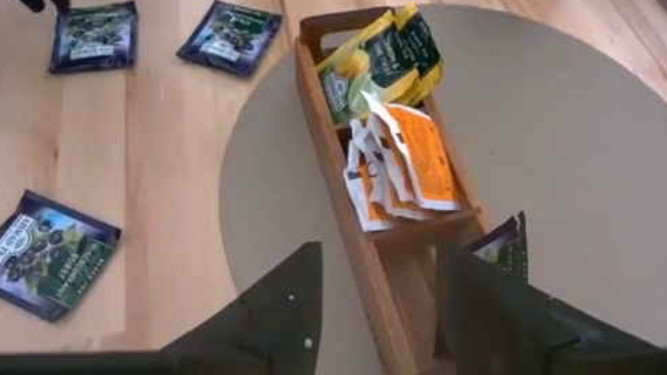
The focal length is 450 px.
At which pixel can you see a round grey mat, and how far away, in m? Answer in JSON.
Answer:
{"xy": [622, 210], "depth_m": 0.318}

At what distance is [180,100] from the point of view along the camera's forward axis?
34.7cm

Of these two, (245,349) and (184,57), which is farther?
(184,57)

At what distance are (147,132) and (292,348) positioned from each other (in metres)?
0.304

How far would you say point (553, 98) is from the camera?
1.205 feet

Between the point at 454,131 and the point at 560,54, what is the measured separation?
0.141 meters

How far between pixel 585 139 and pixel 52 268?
0.390 m

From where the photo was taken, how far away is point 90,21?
37.9 cm

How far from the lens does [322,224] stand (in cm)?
30.3

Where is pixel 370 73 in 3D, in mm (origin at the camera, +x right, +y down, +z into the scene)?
(25, -77, 301)

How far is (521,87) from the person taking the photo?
14.63 inches

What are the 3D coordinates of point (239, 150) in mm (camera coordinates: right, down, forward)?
(-68, -27, 328)

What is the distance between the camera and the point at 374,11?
1.023 ft

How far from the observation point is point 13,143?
32.2 centimetres

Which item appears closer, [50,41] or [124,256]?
[124,256]

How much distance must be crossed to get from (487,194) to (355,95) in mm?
119

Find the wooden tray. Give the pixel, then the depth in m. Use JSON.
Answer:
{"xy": [387, 296], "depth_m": 0.233}

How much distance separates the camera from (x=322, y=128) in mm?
283

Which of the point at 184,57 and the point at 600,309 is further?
the point at 184,57
